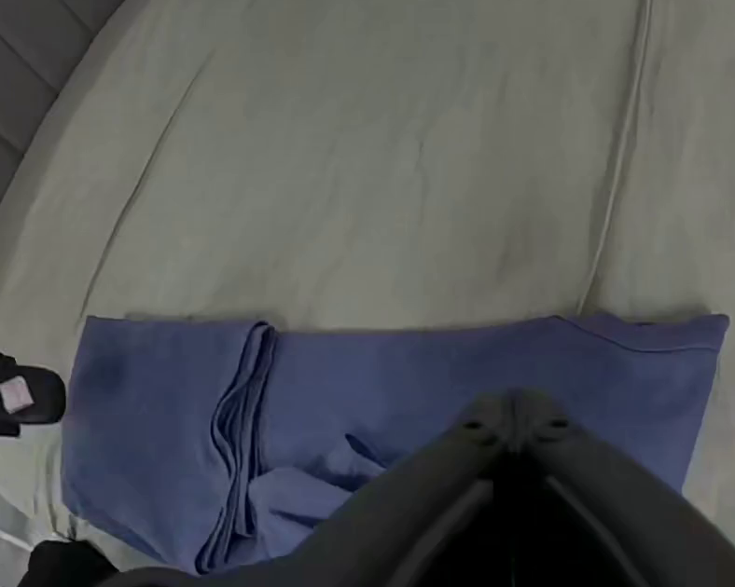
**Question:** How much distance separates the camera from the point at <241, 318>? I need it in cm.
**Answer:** 37.9 centimetres.

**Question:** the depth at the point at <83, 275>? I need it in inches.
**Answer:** 21.1 inches.

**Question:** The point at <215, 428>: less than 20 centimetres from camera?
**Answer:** Nope.

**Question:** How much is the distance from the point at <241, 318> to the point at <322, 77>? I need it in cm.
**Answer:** 22.1 centimetres.

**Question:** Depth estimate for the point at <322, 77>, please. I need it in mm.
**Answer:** 444 millimetres.

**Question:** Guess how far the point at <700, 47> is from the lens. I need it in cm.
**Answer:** 26.0 centimetres.

